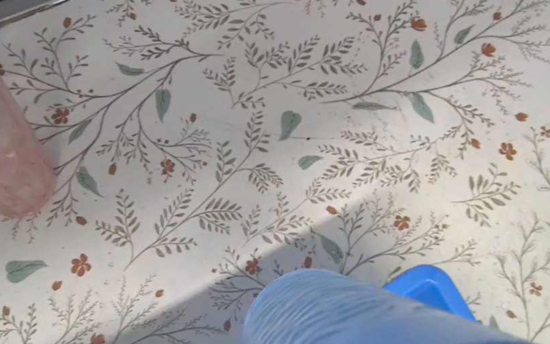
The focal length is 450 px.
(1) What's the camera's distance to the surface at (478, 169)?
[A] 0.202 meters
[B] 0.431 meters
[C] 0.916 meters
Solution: [B]
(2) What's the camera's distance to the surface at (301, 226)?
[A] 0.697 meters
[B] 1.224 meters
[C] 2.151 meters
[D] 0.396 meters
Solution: [D]
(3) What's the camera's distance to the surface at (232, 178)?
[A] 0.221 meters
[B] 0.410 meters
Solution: [B]
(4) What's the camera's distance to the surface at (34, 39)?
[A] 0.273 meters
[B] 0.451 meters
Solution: [B]
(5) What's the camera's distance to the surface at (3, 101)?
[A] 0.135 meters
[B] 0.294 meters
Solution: [B]
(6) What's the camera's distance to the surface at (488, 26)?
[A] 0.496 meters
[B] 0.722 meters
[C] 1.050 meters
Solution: [A]
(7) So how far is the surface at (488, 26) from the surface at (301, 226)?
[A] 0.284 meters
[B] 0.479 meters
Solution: [A]
